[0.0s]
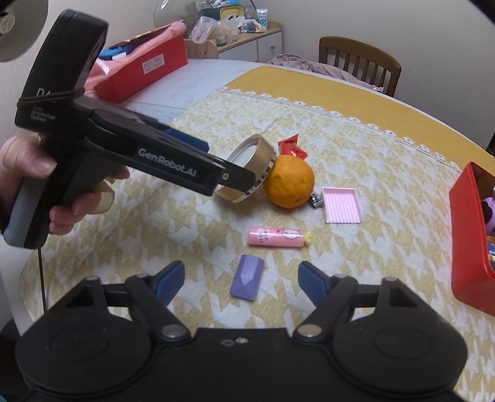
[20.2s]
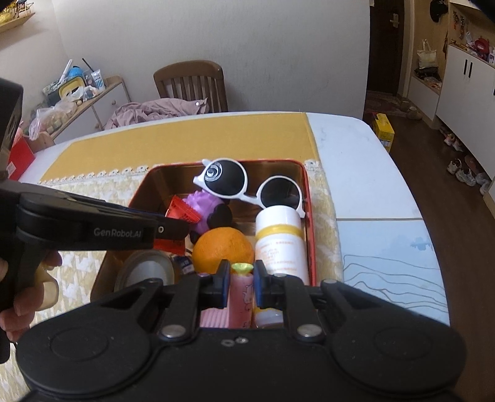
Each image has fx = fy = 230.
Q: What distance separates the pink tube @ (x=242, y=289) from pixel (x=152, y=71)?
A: Close to 1257 millimeters.
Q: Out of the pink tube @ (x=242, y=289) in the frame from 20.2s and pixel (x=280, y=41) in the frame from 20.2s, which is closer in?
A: The nearer one is the pink tube @ (x=242, y=289) in the frame from 20.2s.
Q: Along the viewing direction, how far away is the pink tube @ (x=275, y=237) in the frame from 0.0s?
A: The camera is 212 millimeters from the pink tube @ (x=275, y=237) in the frame from 0.0s.
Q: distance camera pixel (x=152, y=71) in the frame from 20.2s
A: That's 988 millimeters.
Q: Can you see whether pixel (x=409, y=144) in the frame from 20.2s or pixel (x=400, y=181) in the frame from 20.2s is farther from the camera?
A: Pixel (x=409, y=144) in the frame from 20.2s is the farther one.
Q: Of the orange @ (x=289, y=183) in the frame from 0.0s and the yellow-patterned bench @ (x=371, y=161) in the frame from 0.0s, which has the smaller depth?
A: Should be the orange.
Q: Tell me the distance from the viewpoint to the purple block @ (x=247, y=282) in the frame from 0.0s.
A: Its depth is about 191 millimeters.
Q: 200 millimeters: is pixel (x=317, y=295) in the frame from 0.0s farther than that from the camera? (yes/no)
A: No
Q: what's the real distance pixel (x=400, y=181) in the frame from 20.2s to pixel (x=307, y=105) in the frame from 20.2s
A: roughly 942 millimeters
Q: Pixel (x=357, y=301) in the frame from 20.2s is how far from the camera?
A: About 74 millimeters from the camera.
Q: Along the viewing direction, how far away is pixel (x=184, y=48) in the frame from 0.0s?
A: Roughly 577 millimeters.
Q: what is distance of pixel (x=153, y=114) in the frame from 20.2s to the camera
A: I'd say 938 millimeters.
